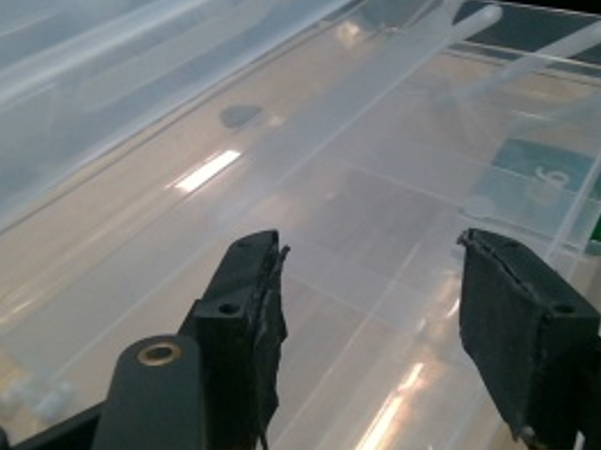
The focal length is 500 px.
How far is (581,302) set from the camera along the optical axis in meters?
0.072

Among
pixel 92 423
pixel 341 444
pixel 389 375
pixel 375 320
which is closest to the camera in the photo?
pixel 92 423

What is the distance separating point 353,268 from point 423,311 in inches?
2.45

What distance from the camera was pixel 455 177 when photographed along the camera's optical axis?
42.6 cm

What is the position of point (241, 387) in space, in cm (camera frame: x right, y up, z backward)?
(-0.9, -2.5, -7.5)

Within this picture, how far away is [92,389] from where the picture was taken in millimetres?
309

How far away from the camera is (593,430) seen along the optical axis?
0.068m

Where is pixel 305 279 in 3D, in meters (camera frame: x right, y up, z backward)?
(0.004, -0.040, -0.359)

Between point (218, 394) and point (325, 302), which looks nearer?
point (218, 394)

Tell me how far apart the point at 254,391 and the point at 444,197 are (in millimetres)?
358

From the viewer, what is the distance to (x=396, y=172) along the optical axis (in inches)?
17.32

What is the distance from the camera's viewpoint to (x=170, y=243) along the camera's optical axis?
40.6cm

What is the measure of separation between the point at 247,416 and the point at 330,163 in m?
0.397

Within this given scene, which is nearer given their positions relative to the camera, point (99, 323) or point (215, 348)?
point (215, 348)

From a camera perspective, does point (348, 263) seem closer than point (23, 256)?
Yes

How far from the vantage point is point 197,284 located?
0.367 meters

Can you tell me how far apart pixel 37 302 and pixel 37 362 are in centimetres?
5.6

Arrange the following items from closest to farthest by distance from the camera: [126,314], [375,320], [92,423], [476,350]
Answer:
1. [92,423]
2. [476,350]
3. [375,320]
4. [126,314]

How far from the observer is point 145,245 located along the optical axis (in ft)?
1.332

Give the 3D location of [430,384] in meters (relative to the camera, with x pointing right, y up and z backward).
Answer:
(0.077, -0.094, -0.285)

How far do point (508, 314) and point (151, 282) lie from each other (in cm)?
33.0

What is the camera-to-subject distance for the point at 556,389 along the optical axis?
0.071 metres
